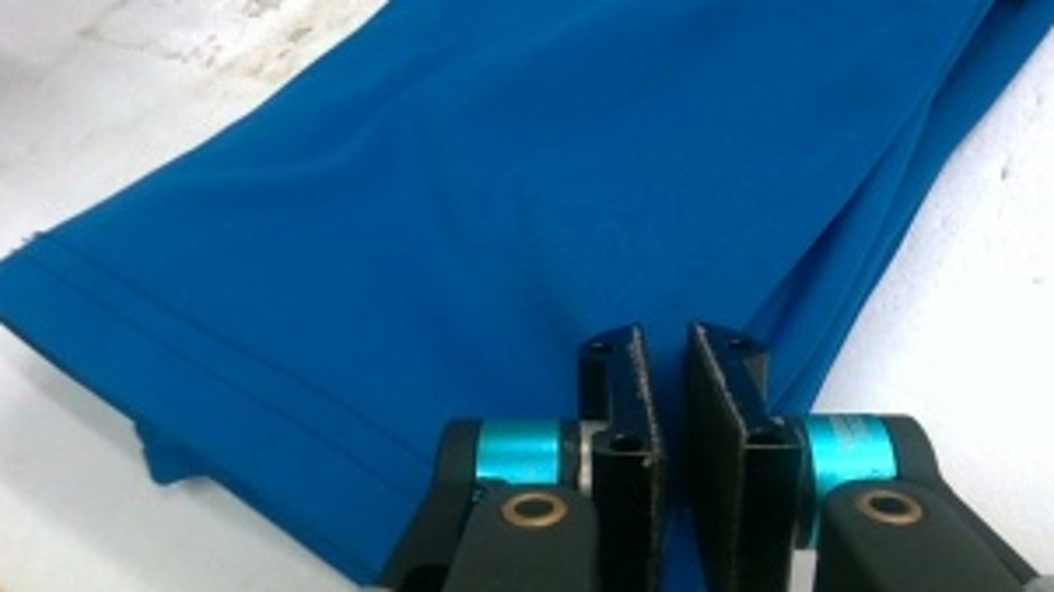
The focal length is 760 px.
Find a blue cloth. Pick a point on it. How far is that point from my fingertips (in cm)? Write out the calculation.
Where the fingertips would meet: pixel (647, 439), depth ≈ 11.2 cm
Blue cloth: pixel (579, 155), depth ≈ 17.0 cm
Ahead = object depth - fingertip depth = 17.0 - 11.2 = 5.8 cm
Right of the fingertips ≈ -1.1 cm
Down from the fingertips ≈ -6.0 cm
Distance = √(ahead² + right² + down²) = √(5.8² + (-1.1)² + (-6.0)²) = 8.4 cm
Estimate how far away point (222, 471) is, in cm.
13.8
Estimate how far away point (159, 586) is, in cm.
14.1
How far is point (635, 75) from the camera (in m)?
0.179
